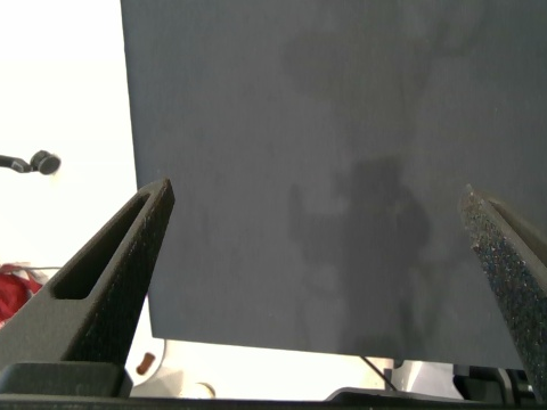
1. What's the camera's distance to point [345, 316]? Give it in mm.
379
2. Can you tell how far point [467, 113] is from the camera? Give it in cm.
32.4
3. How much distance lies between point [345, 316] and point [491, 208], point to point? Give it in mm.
296
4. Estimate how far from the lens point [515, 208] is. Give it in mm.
324
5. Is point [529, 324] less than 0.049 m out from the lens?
No
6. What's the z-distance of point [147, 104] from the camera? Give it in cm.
40.1
